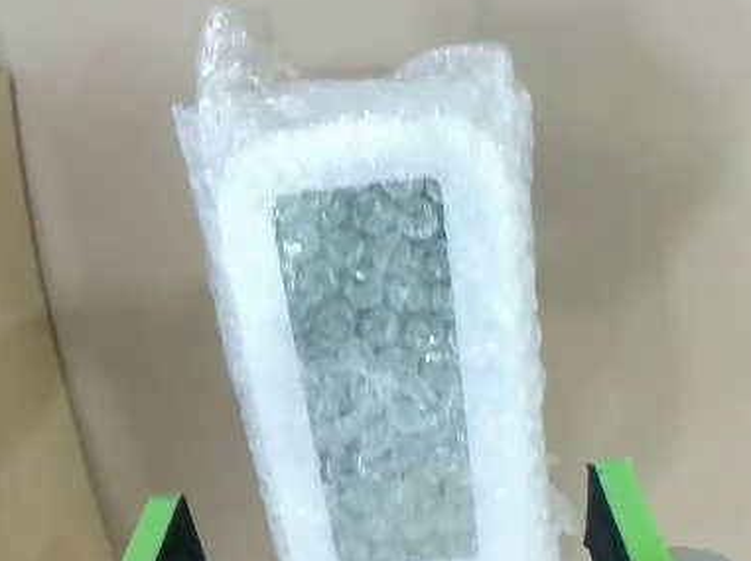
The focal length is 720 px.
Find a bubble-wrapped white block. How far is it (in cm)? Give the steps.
Pixel: (365, 203)
Edge pixels: (220, 327), (535, 308)
Span in the image = √((535 - 220)² + (327 - 308)²) = 316 px
Real span ≈ 7.8 cm
Distance from the camera = focal length × real span / span in the image = 720 × 7.8 / 316 = 17.8 cm
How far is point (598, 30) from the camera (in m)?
0.20
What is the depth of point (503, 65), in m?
0.18
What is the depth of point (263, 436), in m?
0.18
